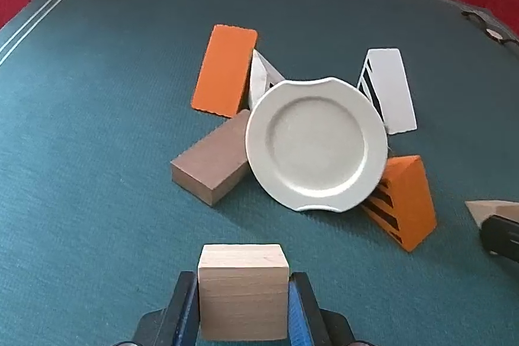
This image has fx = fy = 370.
Prompt: Hey, how would you shift the brown wooden block at (210, 171) so it ends up where the white plate at (315, 147) is? Use the camera's left/right, up/down and forward/back. Give it in cm. Positive means right and up and forward. Return JSON.
Response: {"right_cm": 4.9, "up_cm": 1.1, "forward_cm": -0.4}

Prompt: left or right: which way should the white wedge move to be centred horizontally in the shot? Return JSON.
Response: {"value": "left"}

Prompt: Does the white wedge need to move down or up in the image so that it reaches the white plate at (315, 147)? Return JSON.
Response: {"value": "down"}

